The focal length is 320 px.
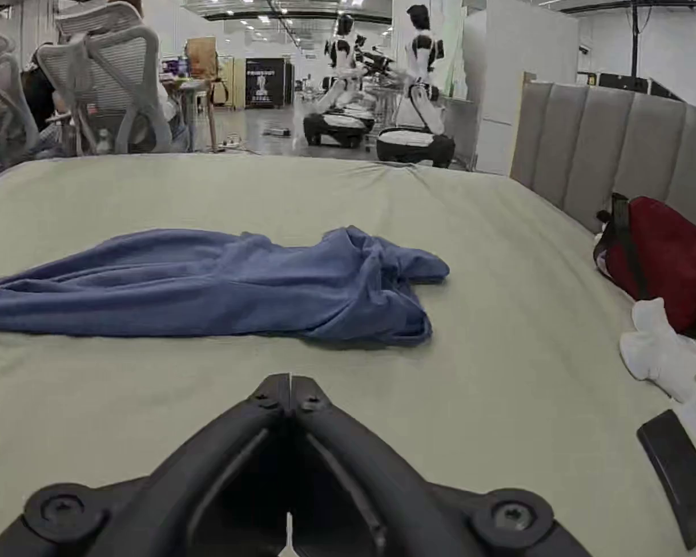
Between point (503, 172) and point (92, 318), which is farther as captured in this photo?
point (503, 172)

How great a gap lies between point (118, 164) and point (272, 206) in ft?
2.094

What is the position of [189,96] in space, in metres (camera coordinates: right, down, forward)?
(-0.673, -0.786, 1.141)

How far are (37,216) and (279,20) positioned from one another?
7.610 metres

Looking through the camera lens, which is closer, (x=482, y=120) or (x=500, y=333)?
(x=500, y=333)

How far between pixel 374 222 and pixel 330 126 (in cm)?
309.3

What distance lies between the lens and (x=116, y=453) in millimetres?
181

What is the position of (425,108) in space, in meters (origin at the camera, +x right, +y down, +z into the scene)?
(0.740, -1.481, 2.593)

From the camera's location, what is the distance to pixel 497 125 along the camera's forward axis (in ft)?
8.441

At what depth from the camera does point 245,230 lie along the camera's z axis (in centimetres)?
50.1

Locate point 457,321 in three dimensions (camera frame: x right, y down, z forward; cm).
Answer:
(12.9, 5.2, 37.1)

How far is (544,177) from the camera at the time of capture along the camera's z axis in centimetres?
83.1

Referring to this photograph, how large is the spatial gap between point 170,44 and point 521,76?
7652 millimetres

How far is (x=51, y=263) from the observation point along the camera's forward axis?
0.988ft

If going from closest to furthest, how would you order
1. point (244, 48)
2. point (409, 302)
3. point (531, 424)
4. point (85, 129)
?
point (531, 424)
point (409, 302)
point (85, 129)
point (244, 48)

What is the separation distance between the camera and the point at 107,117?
0.879m

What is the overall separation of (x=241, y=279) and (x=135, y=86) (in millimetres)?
1051

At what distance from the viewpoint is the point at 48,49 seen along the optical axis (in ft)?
1.895

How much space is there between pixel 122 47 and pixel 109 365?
106.4cm

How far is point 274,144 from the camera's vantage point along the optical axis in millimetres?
3449

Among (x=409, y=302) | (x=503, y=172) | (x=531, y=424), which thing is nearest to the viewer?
(x=531, y=424)

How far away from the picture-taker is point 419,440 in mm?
242

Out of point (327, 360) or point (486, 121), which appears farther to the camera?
point (486, 121)
